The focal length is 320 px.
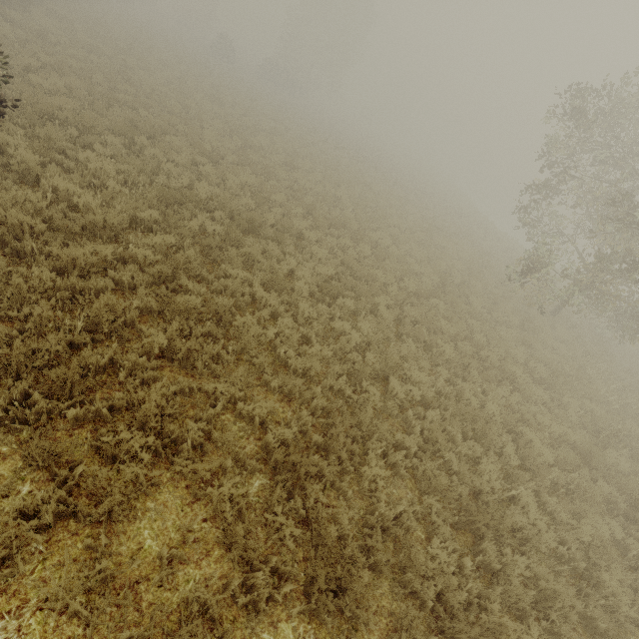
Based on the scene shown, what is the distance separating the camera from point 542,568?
16.6ft

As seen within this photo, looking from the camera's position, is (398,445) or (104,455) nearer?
(104,455)

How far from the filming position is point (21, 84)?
31.4 feet

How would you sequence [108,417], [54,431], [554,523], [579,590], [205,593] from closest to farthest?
1. [205,593]
2. [54,431]
3. [108,417]
4. [579,590]
5. [554,523]

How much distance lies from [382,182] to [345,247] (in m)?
15.8

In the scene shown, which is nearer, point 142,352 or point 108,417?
point 108,417

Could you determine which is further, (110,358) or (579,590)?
(579,590)

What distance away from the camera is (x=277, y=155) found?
1656 centimetres

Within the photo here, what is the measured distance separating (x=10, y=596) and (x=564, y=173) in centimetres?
2029

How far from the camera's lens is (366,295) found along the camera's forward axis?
30.0 ft

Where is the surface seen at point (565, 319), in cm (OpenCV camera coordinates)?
(1313, -3, 1705)

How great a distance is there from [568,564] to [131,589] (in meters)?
7.10

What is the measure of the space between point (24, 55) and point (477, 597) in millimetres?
19090

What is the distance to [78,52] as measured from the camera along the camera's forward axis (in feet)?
49.5

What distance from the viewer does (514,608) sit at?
4.54 m

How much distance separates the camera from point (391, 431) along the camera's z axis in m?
6.12

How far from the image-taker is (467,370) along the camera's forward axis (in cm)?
886

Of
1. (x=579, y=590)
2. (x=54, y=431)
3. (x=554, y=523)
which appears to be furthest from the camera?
(x=554, y=523)

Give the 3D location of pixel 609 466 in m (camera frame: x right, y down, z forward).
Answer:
(7.68, 3.90, 8.46)

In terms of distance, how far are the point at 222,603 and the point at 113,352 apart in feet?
11.3

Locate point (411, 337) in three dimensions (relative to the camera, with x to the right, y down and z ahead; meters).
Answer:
(2.64, 0.53, 9.12)

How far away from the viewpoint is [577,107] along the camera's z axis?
537 inches
